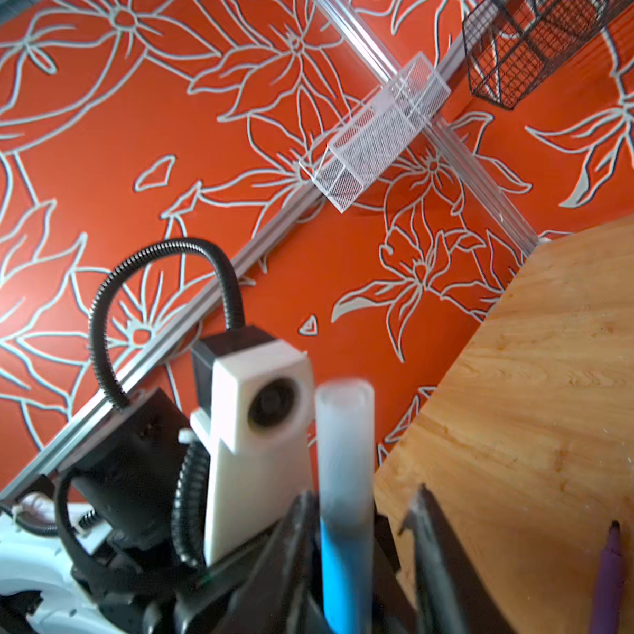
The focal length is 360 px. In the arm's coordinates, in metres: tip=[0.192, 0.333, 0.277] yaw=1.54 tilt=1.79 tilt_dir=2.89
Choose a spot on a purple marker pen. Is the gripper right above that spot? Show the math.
Purple marker pen: at (609, 581)
Where the gripper would land: (375, 524)
Gap right in the image ≈ 0.015 m
Gap up in the image ≈ 0.141 m (measured parallel to the ground, though from here the point appears below the landing spot)
Image right, in the arm's axes = (cos(yaw), sin(yaw)) = (cos(1.54), sin(1.54)) = (0.031, 1.000)
Image up, in the arm's axes = (-sin(yaw), cos(yaw)) = (-1.000, 0.031)
Move = gap right · image right + gap up · image up = 0.015 · (0.031, 1.000) + 0.141 · (-1.000, 0.031) = (-0.141, 0.019) m
New position = tip + move = (0.192, 0.333) + (-0.141, 0.019) = (0.051, 0.352) m
Length of the move = √((-0.141)² + 0.019²) = 0.142 m
Lined up (within 0.02 m)? 0.142 ≥ 0.02, so no
